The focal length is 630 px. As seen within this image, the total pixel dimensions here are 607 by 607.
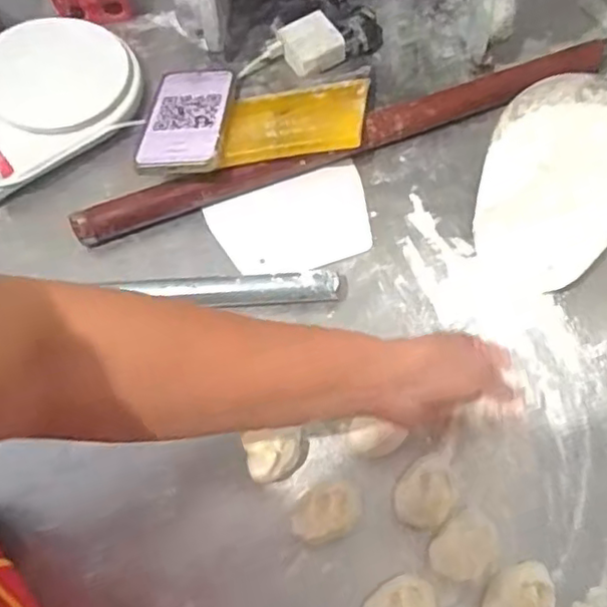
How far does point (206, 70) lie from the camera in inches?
26.96

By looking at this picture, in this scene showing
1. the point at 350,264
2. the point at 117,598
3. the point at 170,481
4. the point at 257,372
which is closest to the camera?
the point at 257,372

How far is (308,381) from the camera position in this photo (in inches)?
14.59

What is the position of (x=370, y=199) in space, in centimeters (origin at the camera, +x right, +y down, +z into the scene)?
(6.8, -10.0, 62.3)

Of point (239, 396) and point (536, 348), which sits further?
point (536, 348)

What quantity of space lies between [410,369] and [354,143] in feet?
0.92

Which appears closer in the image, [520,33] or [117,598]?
[117,598]

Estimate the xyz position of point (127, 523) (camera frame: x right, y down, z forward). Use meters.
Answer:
(-0.141, 0.180, 0.515)

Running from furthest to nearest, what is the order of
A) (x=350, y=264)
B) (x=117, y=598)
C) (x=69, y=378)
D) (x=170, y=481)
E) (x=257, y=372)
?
(x=350, y=264) → (x=170, y=481) → (x=117, y=598) → (x=257, y=372) → (x=69, y=378)

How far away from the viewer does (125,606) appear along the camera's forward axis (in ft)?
1.58

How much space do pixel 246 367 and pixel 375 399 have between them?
0.292ft

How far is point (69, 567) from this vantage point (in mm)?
494

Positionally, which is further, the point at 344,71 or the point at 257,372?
the point at 344,71

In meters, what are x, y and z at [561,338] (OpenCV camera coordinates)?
(0.233, 0.032, 0.545)

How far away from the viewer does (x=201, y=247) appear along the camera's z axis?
631 mm

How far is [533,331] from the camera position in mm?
546

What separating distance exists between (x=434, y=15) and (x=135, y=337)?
563 mm

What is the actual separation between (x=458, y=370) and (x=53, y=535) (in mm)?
345

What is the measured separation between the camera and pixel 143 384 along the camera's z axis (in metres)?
0.34

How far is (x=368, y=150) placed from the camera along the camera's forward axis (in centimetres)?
63.6

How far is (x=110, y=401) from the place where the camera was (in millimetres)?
336

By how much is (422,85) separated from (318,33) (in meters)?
0.12

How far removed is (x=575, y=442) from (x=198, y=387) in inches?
13.36
